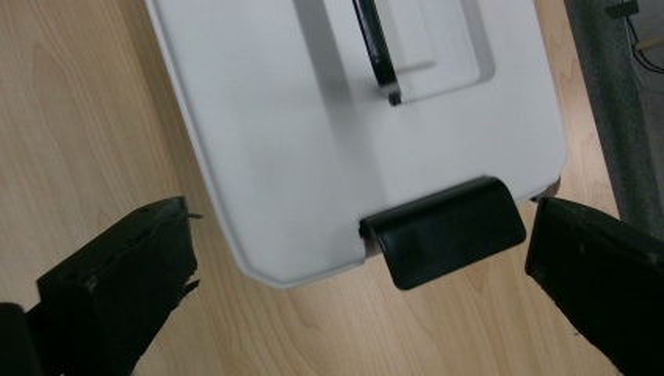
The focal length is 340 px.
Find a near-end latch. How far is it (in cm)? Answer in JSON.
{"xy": [442, 231], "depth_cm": 14.3}
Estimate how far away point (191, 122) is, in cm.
13.6
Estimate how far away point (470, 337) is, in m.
0.33
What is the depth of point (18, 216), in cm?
24.4
